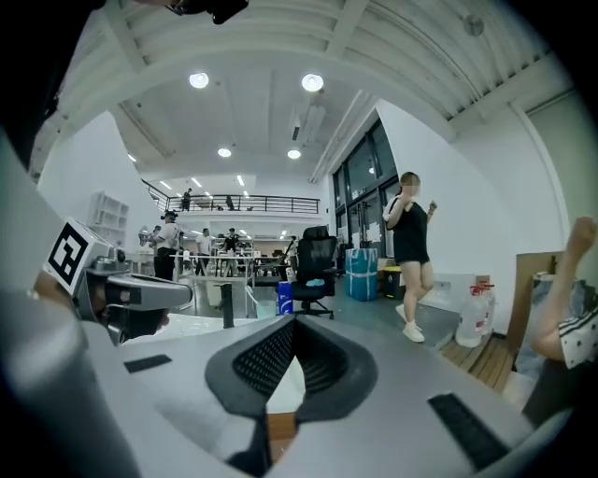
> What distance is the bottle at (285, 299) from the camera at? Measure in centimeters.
50.5 cm.
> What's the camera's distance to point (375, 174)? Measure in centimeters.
328.4 cm.
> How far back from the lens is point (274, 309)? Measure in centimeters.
50.3 cm.
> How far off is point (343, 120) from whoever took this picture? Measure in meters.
3.219 m.
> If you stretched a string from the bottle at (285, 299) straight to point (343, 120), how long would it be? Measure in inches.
191.3 in.
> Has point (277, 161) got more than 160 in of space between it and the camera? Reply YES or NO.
YES.
